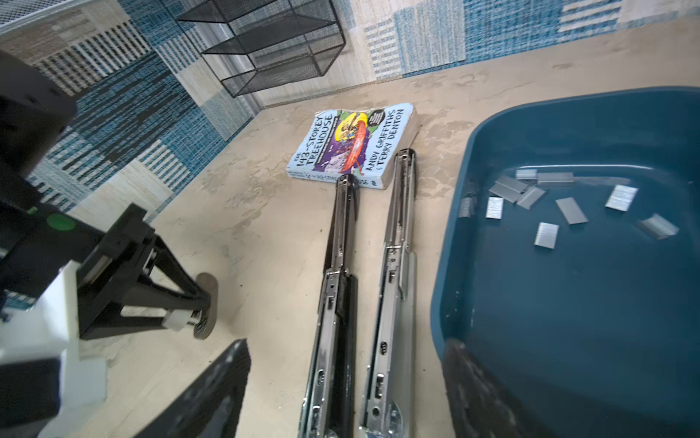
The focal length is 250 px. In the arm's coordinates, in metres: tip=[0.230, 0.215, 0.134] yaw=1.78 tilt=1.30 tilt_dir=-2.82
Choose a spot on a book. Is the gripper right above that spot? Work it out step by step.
Book: pixel (353, 142)
Going straight down, the gripper lands at: (404, 413)
Gap right in the image ≈ -0.018 m
Gap up in the image ≈ 0.320 m
Image right, in the arm's axes = (cos(yaw), sin(yaw)) = (cos(1.78), sin(1.78)) = (-0.208, 0.978)
Image up, in the arm's axes = (-sin(yaw), cos(yaw)) = (-0.978, -0.208)
Move = gap right × image right + gap up × image up = -0.018 × (-0.208, 0.978) + 0.320 × (-0.978, -0.208) = (-0.309, -0.084) m
Goal = tip + move = (0.230, 0.215) + (-0.309, -0.084) = (-0.079, 0.131) m
Distance to move = √((-0.309)² + (-0.084)²) = 0.320 m
Lined up (within 0.02 m)? 0.320 ≥ 0.02, so no
